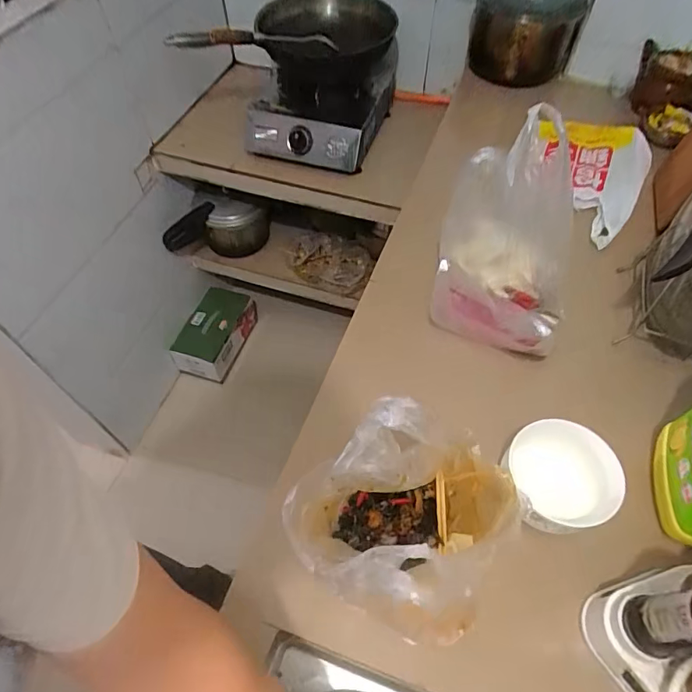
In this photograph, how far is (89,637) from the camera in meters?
0.223

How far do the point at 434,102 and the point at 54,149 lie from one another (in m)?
0.961

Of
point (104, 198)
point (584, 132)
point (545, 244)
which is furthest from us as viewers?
point (104, 198)

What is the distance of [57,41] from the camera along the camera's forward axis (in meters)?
0.883

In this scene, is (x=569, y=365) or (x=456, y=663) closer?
(x=456, y=663)

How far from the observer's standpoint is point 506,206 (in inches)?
25.11

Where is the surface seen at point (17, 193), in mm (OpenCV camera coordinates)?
(-794, -364, 1139)

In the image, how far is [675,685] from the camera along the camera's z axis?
38.1 centimetres

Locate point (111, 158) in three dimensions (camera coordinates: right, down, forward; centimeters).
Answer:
(-56.7, -44.7, 114.4)

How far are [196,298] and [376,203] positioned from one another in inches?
29.18

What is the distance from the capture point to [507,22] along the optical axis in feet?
2.957

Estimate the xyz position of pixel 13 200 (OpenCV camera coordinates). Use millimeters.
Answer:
(-809, -349, 1145)

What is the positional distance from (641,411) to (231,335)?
123.0cm

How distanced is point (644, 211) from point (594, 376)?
304 mm

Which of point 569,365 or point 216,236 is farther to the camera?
point 216,236

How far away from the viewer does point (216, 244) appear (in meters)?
1.461

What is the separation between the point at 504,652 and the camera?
0.557 metres

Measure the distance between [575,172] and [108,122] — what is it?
1.000 meters

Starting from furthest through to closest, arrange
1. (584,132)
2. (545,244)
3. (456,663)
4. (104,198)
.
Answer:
(104,198)
(584,132)
(545,244)
(456,663)

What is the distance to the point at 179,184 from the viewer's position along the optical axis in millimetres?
1339

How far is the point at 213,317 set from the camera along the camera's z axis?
158.9 cm

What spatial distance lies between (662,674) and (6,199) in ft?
4.869

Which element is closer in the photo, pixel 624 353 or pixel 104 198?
pixel 624 353
